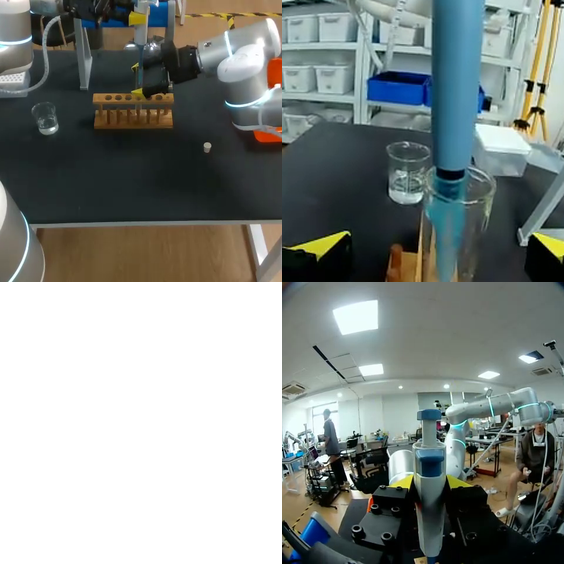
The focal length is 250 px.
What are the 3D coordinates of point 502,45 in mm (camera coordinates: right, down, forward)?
(540, -672, 1547)

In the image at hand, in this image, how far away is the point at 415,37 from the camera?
1.635m

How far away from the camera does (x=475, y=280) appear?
0.826 ft

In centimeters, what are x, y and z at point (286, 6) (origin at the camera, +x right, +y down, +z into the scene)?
(-138.0, -133.5, 189.5)

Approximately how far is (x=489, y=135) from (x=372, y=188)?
0.883 ft

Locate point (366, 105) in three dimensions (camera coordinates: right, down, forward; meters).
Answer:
(-0.440, -0.277, 1.864)

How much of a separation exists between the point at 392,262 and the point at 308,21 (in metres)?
2.020

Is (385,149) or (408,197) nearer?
(408,197)

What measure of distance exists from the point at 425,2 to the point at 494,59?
1.463 m

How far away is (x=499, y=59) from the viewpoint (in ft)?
5.228

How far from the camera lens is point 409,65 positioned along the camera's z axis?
2221 millimetres

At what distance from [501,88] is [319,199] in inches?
83.79

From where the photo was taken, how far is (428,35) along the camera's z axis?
1.561m

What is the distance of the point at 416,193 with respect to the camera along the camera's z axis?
376 millimetres

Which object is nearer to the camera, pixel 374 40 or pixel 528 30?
pixel 528 30

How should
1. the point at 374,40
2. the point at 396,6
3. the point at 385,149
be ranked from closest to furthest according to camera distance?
the point at 396,6 → the point at 385,149 → the point at 374,40

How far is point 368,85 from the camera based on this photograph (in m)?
1.736

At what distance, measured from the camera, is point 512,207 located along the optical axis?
1.275ft

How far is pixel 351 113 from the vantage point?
207.2 centimetres

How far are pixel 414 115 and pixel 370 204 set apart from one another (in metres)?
1.893

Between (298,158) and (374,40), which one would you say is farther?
(374,40)

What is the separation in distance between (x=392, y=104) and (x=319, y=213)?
1.495m

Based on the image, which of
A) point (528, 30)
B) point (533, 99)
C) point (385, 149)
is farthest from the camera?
point (533, 99)
